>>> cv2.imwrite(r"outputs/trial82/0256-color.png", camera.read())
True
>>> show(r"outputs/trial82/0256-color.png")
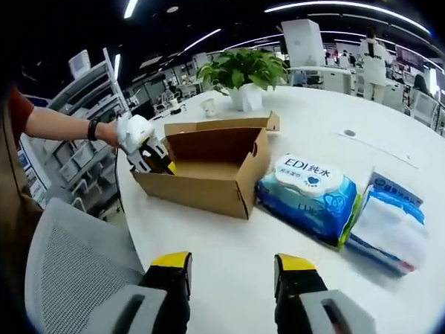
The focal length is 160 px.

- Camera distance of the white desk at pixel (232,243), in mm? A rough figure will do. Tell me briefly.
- 218 millimeters.
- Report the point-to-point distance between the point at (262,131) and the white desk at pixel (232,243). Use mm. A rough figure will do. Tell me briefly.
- Approximately 202 millimeters.
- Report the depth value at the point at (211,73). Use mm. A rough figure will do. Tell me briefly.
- Roughly 593 millimeters from the viewpoint.
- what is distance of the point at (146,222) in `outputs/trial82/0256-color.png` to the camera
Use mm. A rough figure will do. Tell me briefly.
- Depth: 308 millimeters.
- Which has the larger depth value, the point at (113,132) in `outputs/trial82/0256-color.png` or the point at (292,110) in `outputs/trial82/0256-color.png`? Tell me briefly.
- The point at (292,110) in `outputs/trial82/0256-color.png` is more distant.
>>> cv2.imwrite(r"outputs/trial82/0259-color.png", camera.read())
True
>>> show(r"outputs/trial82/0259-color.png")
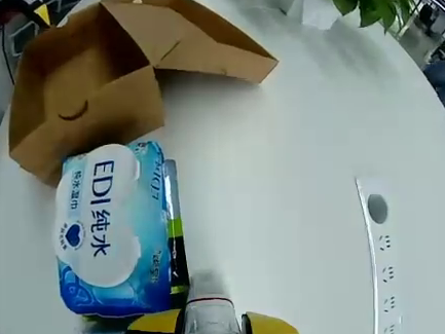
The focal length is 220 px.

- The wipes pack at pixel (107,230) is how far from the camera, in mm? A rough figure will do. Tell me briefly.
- I'd estimate 128 millimeters.
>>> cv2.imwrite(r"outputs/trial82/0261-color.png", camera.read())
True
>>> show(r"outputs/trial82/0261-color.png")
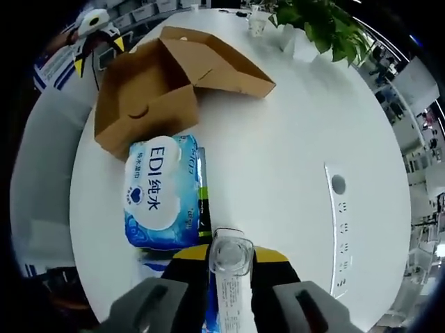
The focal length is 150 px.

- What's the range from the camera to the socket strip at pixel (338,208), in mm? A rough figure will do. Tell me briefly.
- That's 221 millimeters.
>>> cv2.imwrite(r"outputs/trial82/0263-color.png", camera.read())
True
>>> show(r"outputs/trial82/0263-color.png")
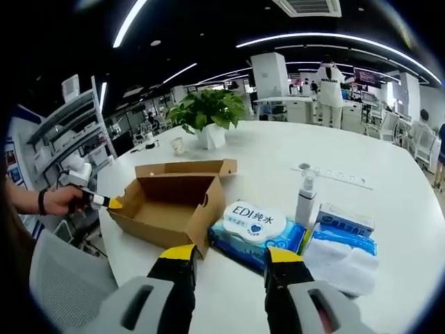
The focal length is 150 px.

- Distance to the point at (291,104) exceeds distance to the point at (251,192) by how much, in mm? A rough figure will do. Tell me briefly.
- Roughly 2241 millimeters farther from the camera.
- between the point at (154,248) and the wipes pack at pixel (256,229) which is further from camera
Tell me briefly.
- The point at (154,248) is farther.
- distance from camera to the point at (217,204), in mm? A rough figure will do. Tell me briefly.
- Close to 309 millimeters.
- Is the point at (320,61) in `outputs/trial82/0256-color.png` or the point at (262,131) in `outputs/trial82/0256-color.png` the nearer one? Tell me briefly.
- It's the point at (262,131) in `outputs/trial82/0256-color.png`.
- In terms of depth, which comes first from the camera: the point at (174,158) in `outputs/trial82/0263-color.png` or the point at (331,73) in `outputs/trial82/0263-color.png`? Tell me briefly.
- The point at (174,158) in `outputs/trial82/0263-color.png` is closer.
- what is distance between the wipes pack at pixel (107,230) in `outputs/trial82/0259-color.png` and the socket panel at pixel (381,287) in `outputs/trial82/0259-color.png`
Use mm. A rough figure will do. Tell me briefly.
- roughly 306 millimeters
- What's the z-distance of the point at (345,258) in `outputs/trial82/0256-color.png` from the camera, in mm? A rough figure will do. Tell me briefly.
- Its depth is about 135 millimeters.
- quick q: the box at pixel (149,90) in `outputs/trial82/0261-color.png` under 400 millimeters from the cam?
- Yes.
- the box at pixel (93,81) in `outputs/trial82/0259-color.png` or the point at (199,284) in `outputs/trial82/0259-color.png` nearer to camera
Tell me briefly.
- The point at (199,284) in `outputs/trial82/0259-color.png` is nearer the lens.
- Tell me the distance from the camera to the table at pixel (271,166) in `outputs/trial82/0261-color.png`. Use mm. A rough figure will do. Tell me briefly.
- That's 229 millimeters.
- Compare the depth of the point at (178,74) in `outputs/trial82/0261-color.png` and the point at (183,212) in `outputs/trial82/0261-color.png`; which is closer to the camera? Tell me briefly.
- Should be the point at (183,212) in `outputs/trial82/0261-color.png`.
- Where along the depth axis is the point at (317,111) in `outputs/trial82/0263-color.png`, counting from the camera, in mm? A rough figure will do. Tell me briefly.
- Roughly 2426 millimeters.
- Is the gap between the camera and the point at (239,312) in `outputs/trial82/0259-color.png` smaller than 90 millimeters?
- No.
